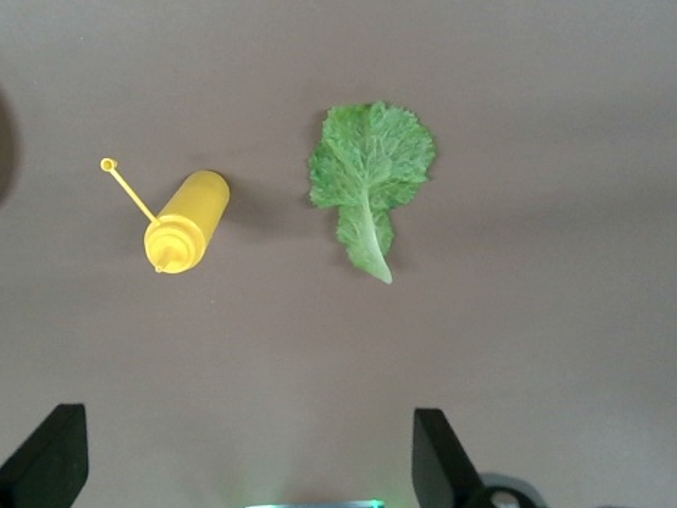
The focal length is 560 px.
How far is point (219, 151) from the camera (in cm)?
54.6
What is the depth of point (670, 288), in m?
0.572
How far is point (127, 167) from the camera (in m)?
0.556
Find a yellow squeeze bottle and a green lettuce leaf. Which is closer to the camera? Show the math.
Yellow squeeze bottle: pixel (177, 236), depth ≈ 41.4 cm
Green lettuce leaf: pixel (372, 157), depth ≈ 52.2 cm
Depths: 41.4 < 52.2
Closer to the camera: yellow squeeze bottle
